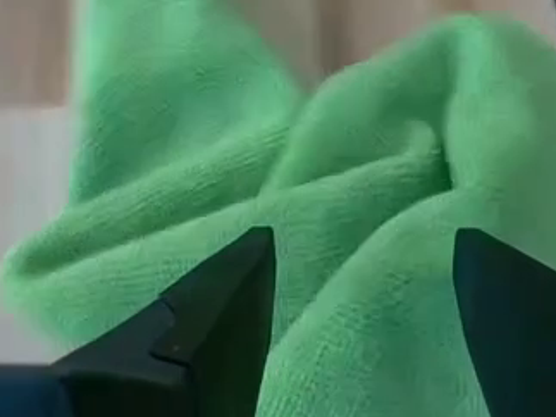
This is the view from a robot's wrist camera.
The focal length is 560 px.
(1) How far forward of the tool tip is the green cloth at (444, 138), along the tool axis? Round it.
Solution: 5 centimetres
